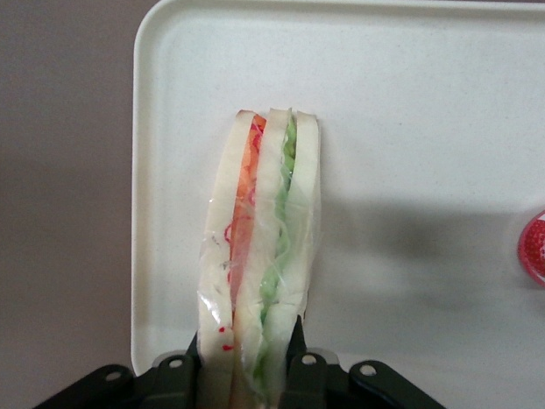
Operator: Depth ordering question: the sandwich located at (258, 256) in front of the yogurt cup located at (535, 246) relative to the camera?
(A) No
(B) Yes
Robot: (B) Yes
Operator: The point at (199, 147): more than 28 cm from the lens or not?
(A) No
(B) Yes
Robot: (A) No
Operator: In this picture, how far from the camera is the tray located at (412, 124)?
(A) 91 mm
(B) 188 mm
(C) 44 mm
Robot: (B) 188 mm
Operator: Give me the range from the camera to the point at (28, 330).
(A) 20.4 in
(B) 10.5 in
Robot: (B) 10.5 in
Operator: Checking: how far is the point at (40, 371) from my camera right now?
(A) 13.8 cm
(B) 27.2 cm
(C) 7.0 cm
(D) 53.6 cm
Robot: (B) 27.2 cm
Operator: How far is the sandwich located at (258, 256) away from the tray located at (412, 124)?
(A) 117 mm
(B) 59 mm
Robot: (A) 117 mm
